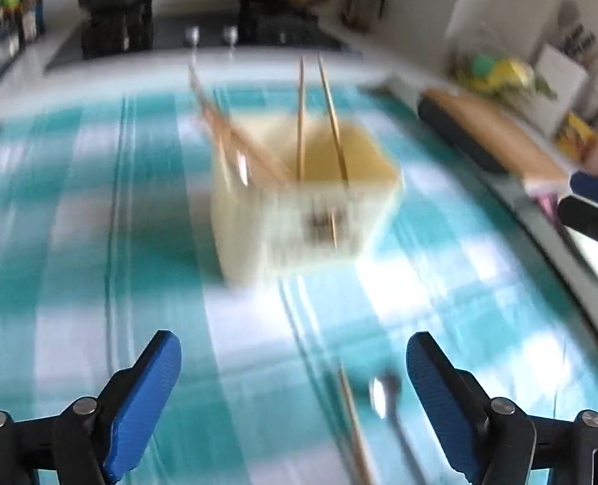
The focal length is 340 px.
How far is the spot at pixel (211, 66) from the metal spoon at (386, 396)? Answer in centimeters. A rough figure will do. Number only.
Answer: 61
Estimate the real-world distance between the cream utensil holder at (305, 204) and the teal checked tablecloth at (73, 221). Answer in centimeters. A rough figure will do. Number only.
Answer: 29
Depth estimate for the metal spoon at (386, 396), please. Answer in centimeters. A rough figure will do. Number only.
Answer: 28
Along the viewing direction, how far away is the cream utensil holder at (305, 204)? Answer in centimeters. A rough figure will do. Number only.
Answer: 27
Which one is less deep in the scene, the spot at pixel (46, 8) or the teal checked tablecloth at (73, 221)?
Answer: teal checked tablecloth at (73, 221)
Need the camera-distance difference: the spot at pixel (327, 51) minus the spot at pixel (3, 251). Answer in centimeters. A rough figure will do. Number only.
Answer: 45
Work out how far the spot at pixel (521, 14) is from the camera's viewpoint. Answer in centimeters. A rough figure will do. Number only.
Answer: 68
